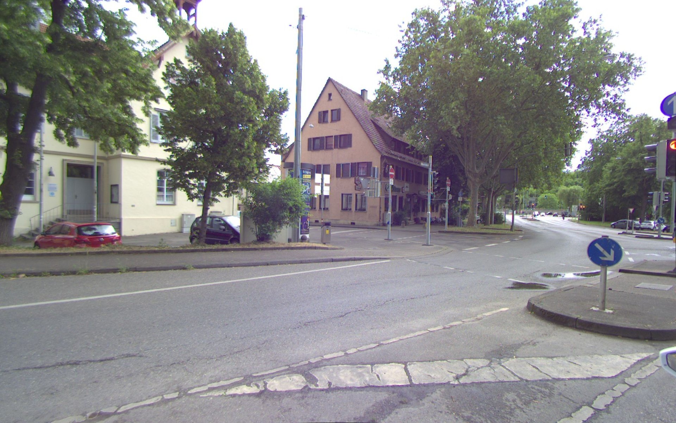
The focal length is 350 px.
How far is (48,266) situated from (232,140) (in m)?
5.07

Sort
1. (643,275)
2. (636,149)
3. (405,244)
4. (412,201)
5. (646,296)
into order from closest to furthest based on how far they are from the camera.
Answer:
(646,296), (643,275), (405,244), (412,201), (636,149)

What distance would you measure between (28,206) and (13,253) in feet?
47.2

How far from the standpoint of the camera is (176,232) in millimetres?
21574

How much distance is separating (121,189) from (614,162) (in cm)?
7104

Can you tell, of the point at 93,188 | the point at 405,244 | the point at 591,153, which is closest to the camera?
the point at 405,244

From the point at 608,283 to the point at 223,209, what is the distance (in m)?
23.2

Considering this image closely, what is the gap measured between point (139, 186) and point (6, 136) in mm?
10930

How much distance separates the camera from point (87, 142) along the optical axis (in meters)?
21.2

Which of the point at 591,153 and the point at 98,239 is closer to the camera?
the point at 98,239

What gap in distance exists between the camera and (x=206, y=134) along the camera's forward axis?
11704mm

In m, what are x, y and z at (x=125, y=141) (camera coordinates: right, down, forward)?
(-8.55, -2.78, 13.79)

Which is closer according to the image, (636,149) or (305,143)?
(305,143)

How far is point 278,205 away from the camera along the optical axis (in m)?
13.4

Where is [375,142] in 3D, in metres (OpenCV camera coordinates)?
(3.40, -6.67, 33.54)

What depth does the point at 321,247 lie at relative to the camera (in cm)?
1172

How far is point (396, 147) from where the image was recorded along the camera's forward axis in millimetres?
37930

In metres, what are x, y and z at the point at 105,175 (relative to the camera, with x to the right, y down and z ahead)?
(-14.90, -2.36, 21.94)

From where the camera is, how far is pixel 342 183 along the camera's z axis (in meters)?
34.6

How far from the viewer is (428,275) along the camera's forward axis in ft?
27.3

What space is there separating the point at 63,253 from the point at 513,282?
1091 centimetres

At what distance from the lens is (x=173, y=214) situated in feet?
75.0

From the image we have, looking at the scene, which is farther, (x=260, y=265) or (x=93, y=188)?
(x=93, y=188)
